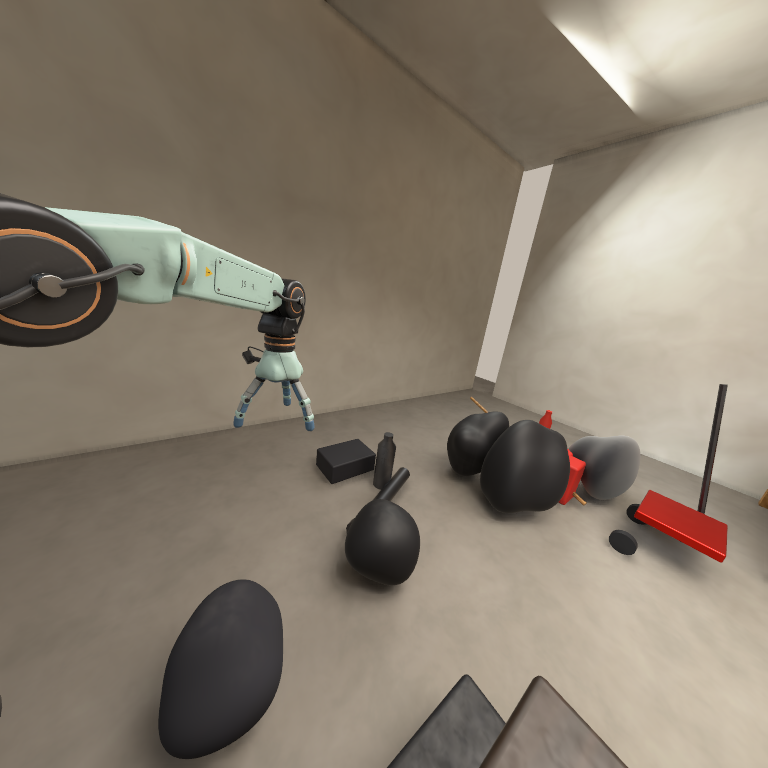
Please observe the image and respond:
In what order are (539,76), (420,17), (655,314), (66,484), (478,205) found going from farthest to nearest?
(478,205) → (655,314) → (539,76) → (420,17) → (66,484)

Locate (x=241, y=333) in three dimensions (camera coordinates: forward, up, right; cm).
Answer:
(210.3, 39.2, -110.7)

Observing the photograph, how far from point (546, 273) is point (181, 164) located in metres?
3.68

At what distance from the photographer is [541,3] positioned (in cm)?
163.3

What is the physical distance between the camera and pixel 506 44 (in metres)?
1.91

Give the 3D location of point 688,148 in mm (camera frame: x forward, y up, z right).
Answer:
(2397, 2085, 2695)

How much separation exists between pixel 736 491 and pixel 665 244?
2.29 metres

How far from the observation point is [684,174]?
242.8cm

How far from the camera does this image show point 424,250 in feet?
9.57

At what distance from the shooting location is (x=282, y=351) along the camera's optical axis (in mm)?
537

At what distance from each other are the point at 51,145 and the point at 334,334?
184.9 centimetres

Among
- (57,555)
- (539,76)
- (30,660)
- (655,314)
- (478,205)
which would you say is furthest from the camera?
(478,205)

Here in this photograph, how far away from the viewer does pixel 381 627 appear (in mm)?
1044

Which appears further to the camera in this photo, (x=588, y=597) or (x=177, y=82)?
(x=177, y=82)

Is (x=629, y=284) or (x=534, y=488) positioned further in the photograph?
(x=629, y=284)

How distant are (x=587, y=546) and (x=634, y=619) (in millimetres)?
380

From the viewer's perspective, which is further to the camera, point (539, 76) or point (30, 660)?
point (539, 76)

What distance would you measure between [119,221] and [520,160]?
444.5 centimetres

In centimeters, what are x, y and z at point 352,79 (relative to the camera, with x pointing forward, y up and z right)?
(201.5, 226.6, -23.4)

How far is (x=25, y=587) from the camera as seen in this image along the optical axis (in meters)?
1.02

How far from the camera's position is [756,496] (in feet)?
7.46

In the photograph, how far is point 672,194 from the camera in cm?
249.5

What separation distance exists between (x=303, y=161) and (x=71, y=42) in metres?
1.14
